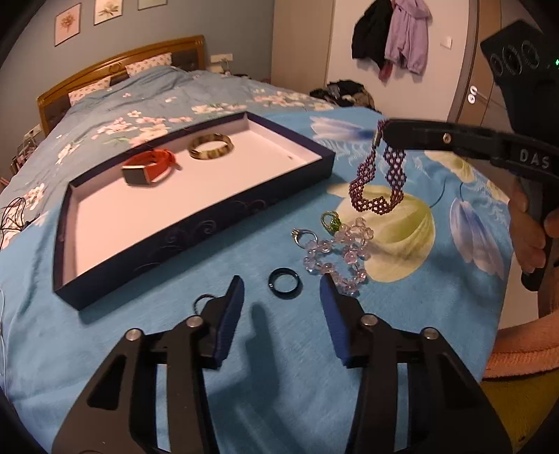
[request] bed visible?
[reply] Yes
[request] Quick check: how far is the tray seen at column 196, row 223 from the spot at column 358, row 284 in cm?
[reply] That's roughly 12.6 cm.
